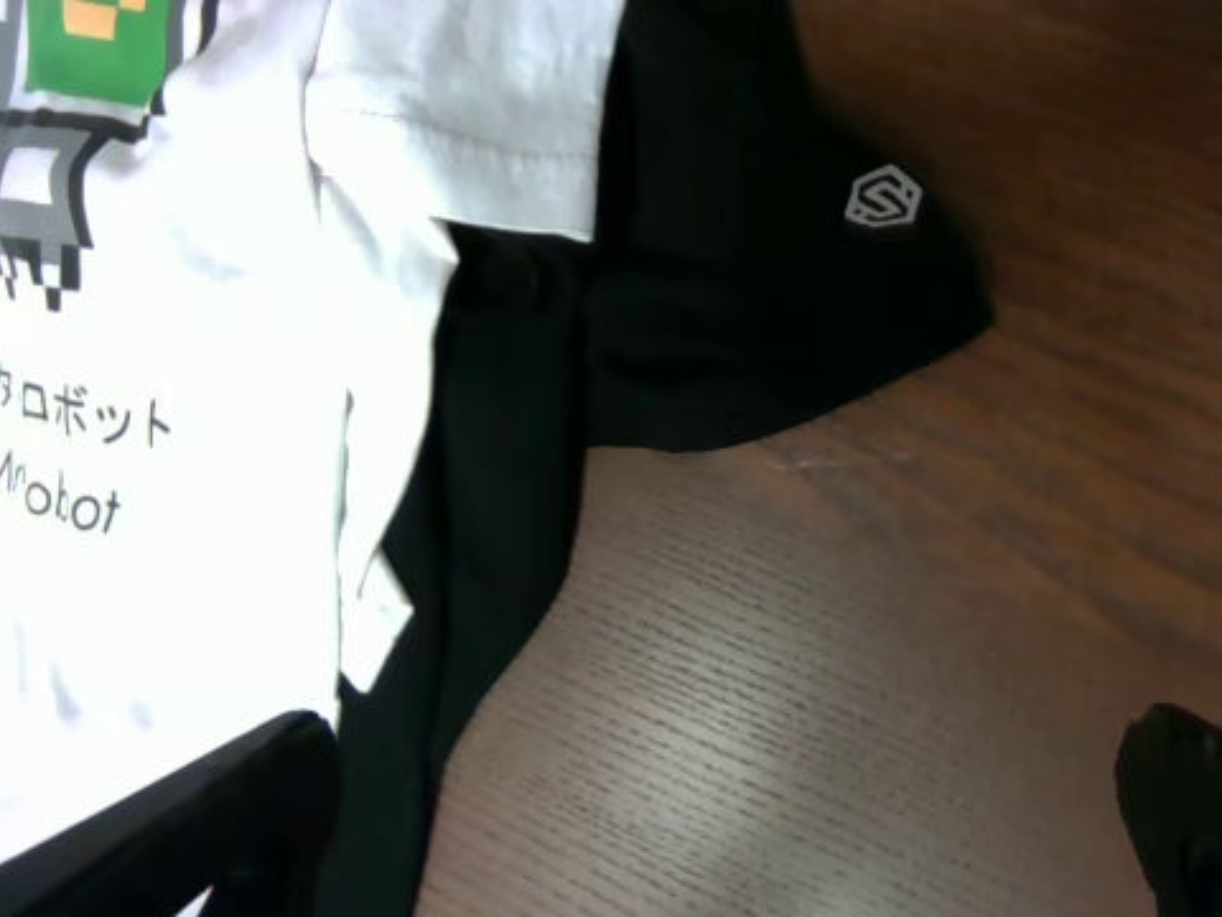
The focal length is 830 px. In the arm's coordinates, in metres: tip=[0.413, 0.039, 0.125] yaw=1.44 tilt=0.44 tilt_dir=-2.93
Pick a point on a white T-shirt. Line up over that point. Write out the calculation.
White T-shirt: pixel (184, 258)
Where the gripper would land: (803, 560)
Gap right in the picture ≈ -0.164 m
Gap up in the picture ≈ 0.079 m
Picture right, in the arm's axes = (cos(yaw), sin(yaw)) = (cos(1.44), sin(1.44)) = (0.130, 0.991)
Picture up, in the arm's axes = (-sin(yaw), cos(yaw)) = (-0.991, 0.130)
Move = gap right × picture right + gap up × picture up = -0.164 × (0.130, 0.991) + 0.079 × (-0.991, 0.130) = (-0.100, -0.152) m
New position = tip + move = (0.413, 0.039) + (-0.100, -0.152) = (0.313, -0.113) m
Distance to move = √((-0.100)² + (-0.152)²) = 0.182 m
Lined up to begin with (within 0.02 m)? 0.182 ≥ 0.02, so no
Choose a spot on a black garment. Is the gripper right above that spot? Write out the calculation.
Black garment: pixel (678, 334)
Where the gripper would land: (803, 560)
Gap right in the picture ≈ -0.032 m
Gap up in the picture ≈ 0.059 m
Picture right, in the arm's axes = (cos(yaw), sin(yaw)) = (cos(1.44), sin(1.44)) = (0.130, 0.991)
Picture up, in the arm's axes = (-sin(yaw), cos(yaw)) = (-0.991, 0.130)
Move = gap right × picture right + gap up × picture up = -0.032 × (0.130, 0.991) + 0.059 × (-0.991, 0.130) = (-0.063, -0.024) m
New position = tip + move = (0.413, 0.039) + (-0.063, -0.024) = (0.350, 0.015) m
Distance to move = √((-0.063)² + (-0.024)²) = 0.067 m
Lined up (within 0.02 m)? 0.067 ≥ 0.02, so no
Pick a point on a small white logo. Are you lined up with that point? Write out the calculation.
Small white logo: pixel (887, 194)
Where the gripper would land: (803, 560)
Gap right in the picture ≈ 0.020 m
Gap up in the picture ≈ 0.094 m
Picture right, in the arm's axes = (cos(yaw), sin(yaw)) = (cos(1.44), sin(1.44)) = (0.130, 0.991)
Picture up, in the arm's axes = (-sin(yaw), cos(yaw)) = (-0.991, 0.130)
Move = gap right × picture right + gap up × picture up = 0.020 × (0.130, 0.991) + 0.094 × (-0.991, 0.130) = (-0.091, 0.032) m
New position = tip + move = (0.413, 0.039) + (-0.091, 0.032) = (0.322, 0.071) m
Distance to move = √((-0.091)² + 0.032²) = 0.096 m
Lined up (within 0.02 m)? 0.096 ≥ 0.02, so no
